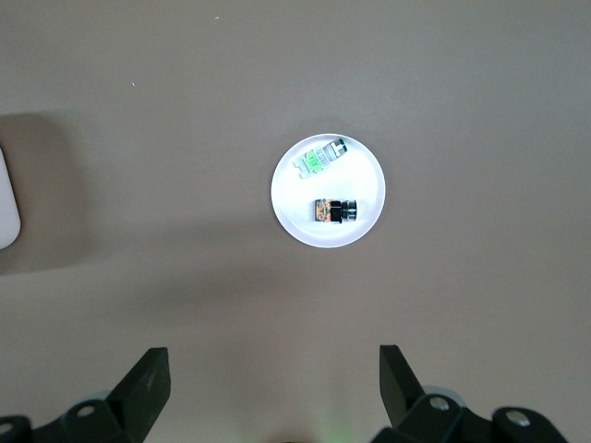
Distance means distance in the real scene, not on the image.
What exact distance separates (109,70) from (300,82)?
30.0cm

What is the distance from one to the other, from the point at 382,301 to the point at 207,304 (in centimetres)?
30.7

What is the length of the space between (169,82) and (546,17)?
1.949 feet

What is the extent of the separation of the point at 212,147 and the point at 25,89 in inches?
12.03

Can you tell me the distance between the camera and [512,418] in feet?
0.310

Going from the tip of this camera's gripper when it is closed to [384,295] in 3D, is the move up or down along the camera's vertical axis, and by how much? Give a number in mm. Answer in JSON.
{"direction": "down", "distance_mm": 68}

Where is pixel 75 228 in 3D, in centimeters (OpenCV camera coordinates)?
(-37.5, 0.9, 59.7)

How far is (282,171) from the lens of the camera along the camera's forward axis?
57.9 cm

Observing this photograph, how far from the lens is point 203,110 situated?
0.567 m

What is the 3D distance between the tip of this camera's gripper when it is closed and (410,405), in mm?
70

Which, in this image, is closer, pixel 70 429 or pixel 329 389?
pixel 70 429

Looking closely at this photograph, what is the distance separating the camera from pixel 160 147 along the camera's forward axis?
57.6cm

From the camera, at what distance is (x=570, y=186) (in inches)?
23.38

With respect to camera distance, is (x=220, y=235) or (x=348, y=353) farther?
(x=348, y=353)

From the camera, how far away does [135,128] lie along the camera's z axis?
57.0 cm

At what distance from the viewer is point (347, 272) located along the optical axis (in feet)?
2.022

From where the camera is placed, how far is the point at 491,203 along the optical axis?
1.961 ft

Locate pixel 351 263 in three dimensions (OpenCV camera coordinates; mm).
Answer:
(92, 70, 614)

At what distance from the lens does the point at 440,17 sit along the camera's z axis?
1.793 ft

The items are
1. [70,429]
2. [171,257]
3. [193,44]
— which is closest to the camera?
[70,429]

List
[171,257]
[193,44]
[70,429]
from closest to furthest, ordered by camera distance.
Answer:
1. [70,429]
2. [193,44]
3. [171,257]

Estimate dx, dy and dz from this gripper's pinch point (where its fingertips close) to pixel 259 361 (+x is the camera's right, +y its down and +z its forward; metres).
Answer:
(-0.057, 0.190, 0.479)

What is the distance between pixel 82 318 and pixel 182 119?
392 mm

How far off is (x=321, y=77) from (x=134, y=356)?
22.83 inches

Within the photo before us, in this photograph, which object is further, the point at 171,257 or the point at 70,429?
the point at 171,257

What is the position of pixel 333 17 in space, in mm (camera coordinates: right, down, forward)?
(56, -317, 545)

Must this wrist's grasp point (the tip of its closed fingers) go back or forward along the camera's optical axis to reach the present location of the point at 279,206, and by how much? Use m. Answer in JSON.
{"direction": "forward", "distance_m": 0.423}
